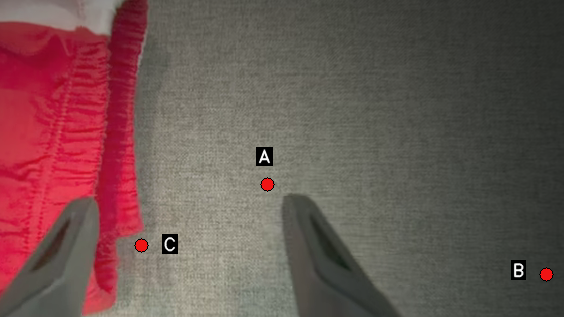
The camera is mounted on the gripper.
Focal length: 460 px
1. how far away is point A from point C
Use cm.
Approximately 5.3 cm
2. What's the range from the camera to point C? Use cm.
Approximately 16.6 cm
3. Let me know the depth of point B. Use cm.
Approximately 18.7 cm
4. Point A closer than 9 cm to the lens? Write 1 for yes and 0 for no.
0
